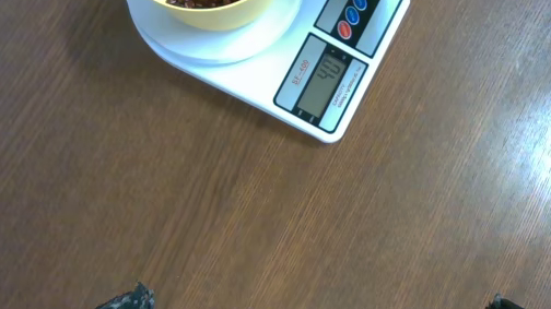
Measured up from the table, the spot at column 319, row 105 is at 1.8 cm.
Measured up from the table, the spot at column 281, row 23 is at 3.3 cm.
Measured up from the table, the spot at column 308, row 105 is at 1.9 cm.
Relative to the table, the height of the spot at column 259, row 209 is 0.0 cm.
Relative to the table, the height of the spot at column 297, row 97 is 2.0 cm.
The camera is 29.7 cm above the table.
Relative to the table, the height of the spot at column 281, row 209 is 0.0 cm.
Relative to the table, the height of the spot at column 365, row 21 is 1.8 cm.
